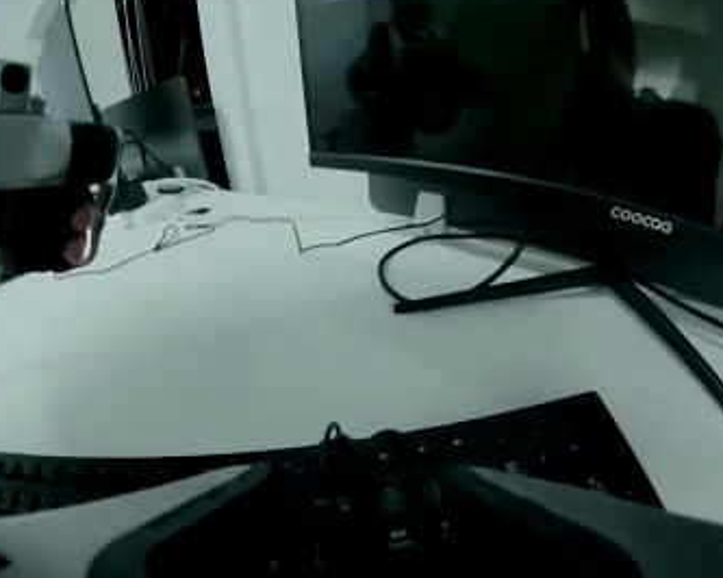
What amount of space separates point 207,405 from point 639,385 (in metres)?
0.323

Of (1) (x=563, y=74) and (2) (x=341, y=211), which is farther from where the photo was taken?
(2) (x=341, y=211)

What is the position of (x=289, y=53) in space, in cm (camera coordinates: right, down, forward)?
(-12.9, -43.5, 52.8)

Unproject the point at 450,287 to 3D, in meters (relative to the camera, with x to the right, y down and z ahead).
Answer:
(0.089, -0.002, 0.321)

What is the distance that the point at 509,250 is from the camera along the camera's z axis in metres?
0.380

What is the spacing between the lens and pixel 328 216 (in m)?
0.504

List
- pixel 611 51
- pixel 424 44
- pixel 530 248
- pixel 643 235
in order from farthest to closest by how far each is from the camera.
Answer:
1. pixel 530 248
2. pixel 424 44
3. pixel 643 235
4. pixel 611 51

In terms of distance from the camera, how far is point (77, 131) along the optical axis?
13.9 centimetres

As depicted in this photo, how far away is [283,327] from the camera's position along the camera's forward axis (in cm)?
28.5

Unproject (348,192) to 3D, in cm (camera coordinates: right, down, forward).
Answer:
(-2.5, -18.7, 62.0)

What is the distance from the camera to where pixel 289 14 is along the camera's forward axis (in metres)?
0.485

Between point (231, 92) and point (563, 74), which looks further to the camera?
point (231, 92)

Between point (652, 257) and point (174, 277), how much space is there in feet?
1.721

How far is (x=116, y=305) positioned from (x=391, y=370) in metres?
0.334

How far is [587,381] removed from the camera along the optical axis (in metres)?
0.209

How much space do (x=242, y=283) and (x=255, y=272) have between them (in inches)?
0.96

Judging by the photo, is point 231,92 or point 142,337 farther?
point 231,92

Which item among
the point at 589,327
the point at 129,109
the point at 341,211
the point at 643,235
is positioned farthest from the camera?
the point at 129,109

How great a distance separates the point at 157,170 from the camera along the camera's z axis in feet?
2.558

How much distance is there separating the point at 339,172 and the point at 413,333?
1.427 feet

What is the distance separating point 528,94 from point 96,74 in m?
1.736

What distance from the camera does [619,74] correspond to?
15.6 cm

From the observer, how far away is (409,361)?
0.241 metres
